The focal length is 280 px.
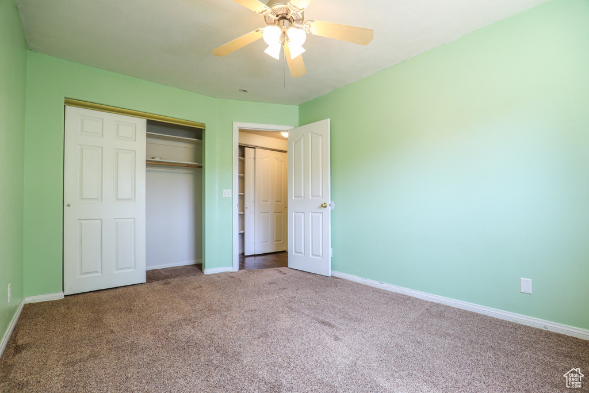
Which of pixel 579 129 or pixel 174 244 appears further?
pixel 174 244

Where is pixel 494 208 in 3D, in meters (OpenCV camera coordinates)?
(1.69, 0.10, 2.34)

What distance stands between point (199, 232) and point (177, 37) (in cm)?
298

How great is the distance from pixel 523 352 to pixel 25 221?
4.17m

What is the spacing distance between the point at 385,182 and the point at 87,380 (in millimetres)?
2924

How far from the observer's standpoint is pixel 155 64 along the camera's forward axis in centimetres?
300

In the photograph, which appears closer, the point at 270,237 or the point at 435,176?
the point at 435,176

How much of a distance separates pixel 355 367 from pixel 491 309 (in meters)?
1.52

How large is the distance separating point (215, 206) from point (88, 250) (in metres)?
1.53

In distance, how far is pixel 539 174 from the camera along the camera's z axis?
2125 millimetres

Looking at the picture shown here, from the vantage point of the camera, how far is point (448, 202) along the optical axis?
2.63 m

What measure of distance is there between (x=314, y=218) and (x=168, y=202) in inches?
91.9

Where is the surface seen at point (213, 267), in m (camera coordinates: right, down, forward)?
(-1.14, 1.00, 3.90)

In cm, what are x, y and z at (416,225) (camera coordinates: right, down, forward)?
(126, 30, 286)

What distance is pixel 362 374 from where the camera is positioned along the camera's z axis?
1.53 metres

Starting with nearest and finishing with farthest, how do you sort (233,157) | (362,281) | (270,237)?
1. (362,281)
2. (233,157)
3. (270,237)

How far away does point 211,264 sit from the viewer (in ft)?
12.8

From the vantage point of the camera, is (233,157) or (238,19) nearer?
(238,19)

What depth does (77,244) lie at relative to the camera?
2973 millimetres

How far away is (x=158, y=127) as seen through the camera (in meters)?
4.23

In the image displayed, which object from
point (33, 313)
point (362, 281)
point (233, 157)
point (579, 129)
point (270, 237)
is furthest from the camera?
point (270, 237)

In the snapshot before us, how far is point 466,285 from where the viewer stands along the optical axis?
2504 mm

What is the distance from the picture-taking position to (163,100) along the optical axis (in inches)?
140
